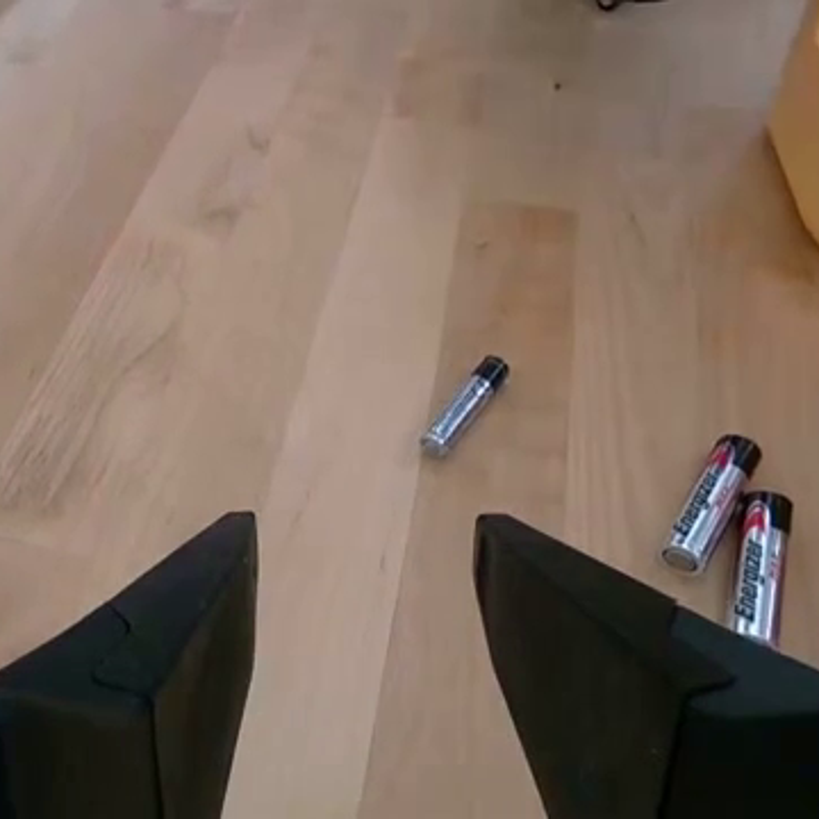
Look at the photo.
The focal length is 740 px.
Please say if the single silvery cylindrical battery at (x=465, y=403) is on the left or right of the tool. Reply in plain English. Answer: In this image, the single silvery cylindrical battery at (x=465, y=403) sits on the gripper's right.
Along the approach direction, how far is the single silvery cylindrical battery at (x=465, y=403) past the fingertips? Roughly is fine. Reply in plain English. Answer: The forward distance from the fingertips along the gripper's pointing direction to the single silvery cylindrical battery at (x=465, y=403) is 14 centimetres.
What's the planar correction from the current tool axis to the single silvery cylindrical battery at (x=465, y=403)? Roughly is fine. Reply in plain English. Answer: The sideways and vertical offset from the gripper's axis to the single silvery cylindrical battery at (x=465, y=403) is 4 centimetres right and 3 centimetres down.
